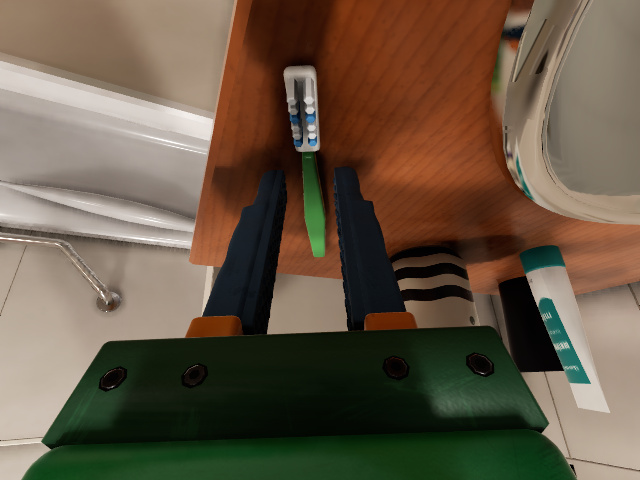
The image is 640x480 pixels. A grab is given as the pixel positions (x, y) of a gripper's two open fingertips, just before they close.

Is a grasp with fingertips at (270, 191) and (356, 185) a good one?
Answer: Yes

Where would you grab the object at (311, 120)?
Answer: [[284, 196], [340, 193]]

